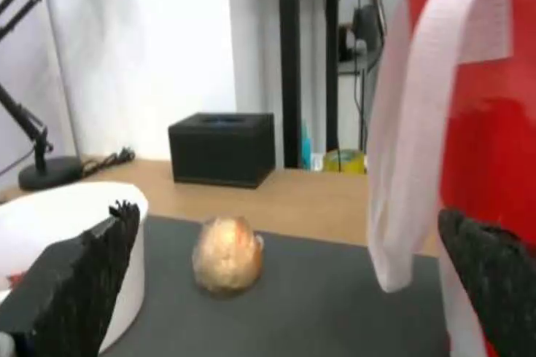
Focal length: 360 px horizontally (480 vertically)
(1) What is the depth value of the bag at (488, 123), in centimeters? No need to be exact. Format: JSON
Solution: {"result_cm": 14}
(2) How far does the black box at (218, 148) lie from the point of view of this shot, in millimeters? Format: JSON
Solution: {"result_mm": 722}
